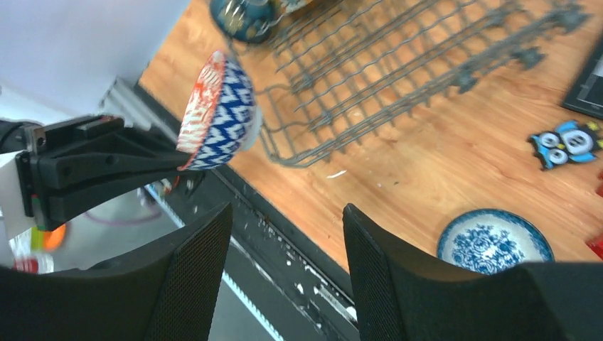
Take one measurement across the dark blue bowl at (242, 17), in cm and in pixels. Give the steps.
Actual size ~ 10.1 cm
Edges: (215, 22), (272, 22)
Apparent size = 272 - 215 = 57 px
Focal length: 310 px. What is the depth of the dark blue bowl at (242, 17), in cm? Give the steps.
Distance = focal length * actual size / apparent size = 310 * 10.1 / 57 = 54.9 cm
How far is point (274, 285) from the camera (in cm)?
50.8
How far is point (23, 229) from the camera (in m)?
0.220
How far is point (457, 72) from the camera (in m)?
0.380
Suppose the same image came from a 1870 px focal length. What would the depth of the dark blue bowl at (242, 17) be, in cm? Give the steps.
Distance = focal length * actual size / apparent size = 1870 * 10.1 / 57 = 331.4 cm
